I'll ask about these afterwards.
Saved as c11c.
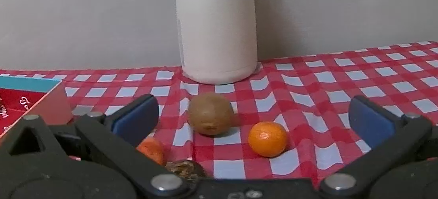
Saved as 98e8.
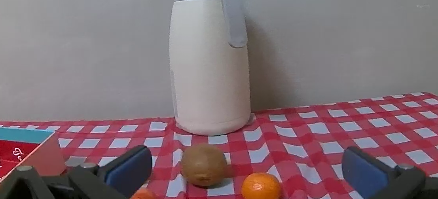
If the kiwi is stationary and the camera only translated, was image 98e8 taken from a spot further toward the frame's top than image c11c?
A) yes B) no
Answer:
A) yes
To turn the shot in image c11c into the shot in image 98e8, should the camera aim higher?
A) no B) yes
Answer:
B) yes
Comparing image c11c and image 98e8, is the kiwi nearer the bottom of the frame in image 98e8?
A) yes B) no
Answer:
A) yes
